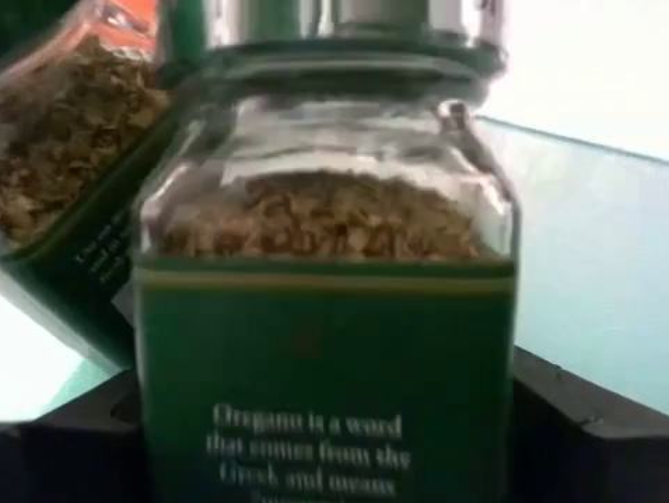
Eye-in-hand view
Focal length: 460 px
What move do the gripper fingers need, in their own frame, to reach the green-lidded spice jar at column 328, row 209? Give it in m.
0.006 metres left, then 0.042 metres up, then 0.042 metres back
